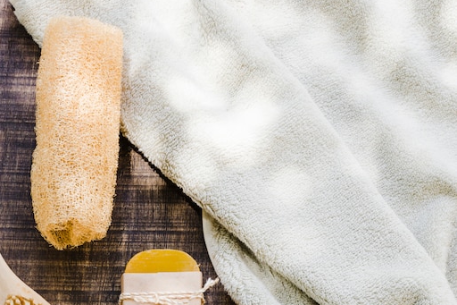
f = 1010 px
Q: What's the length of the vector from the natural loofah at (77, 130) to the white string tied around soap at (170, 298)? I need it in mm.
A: roughly 148 millimeters
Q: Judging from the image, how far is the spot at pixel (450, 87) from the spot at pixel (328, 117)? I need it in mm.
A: That's roughly 104 millimeters.
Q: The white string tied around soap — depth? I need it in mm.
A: About 780 millimeters from the camera.
